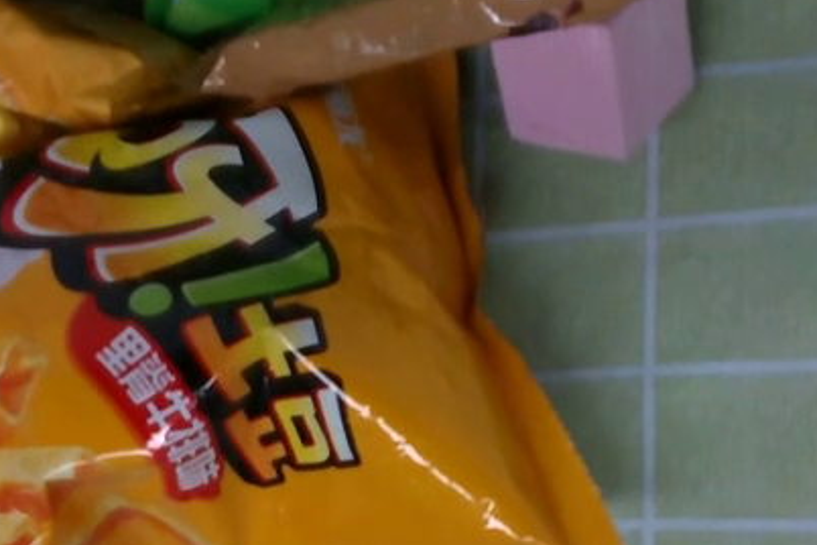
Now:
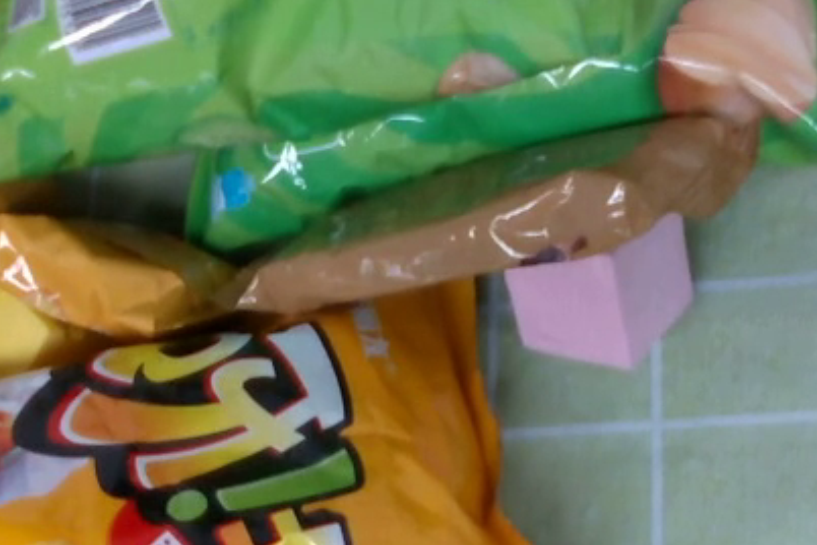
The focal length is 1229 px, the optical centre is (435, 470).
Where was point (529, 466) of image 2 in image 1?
[516, 270]
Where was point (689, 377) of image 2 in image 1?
[687, 171]
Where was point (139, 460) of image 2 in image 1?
[98, 252]
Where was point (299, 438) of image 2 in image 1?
[269, 230]
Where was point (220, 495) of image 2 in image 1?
[185, 289]
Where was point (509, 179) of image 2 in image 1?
out of view
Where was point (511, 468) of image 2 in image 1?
[497, 272]
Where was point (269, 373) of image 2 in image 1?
[236, 160]
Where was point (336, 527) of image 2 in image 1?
[309, 323]
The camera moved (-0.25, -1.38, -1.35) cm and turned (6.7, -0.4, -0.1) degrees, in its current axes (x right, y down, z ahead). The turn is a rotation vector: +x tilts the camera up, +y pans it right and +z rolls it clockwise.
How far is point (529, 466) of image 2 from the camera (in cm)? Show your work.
In image 1: (516, 270)
Lens distortion: small
Without the rotation = (516, 270) rotated by (-6.7, 0.4, 0.1) degrees = (524, 416)
Shift in y = 416 - 466 = -50 px
Pixels from centre = 416 - 470 = -54 px
Depth = (focal length * move down - pixels from centre * move ahead) / shift = (1229 * (-1.38) - (-54) * (-1.35)) / (-50) = (-1696.02 - 72.9) / (-50) = -1768.92 / (-50) = 35.4 cm
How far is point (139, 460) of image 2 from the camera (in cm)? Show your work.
In image 1: (98, 252)
Lens distortion: small
Without the rotation = (98, 252) rotated by (-6.7, 0.4, 0.1) degrees = (112, 398)
Shift in y = 398 - 460 = -62 px
Pixels from centre = 398 - 470 = -72 px
Depth = (focal length * move down - pixels from centre * move ahead) / shift = (1229 * (-1.38) - (-72) * (-1.35)) / (-62) = (-1696.02 - 97.2) / (-62) = -1793.22 / (-62) = 28.9 cm
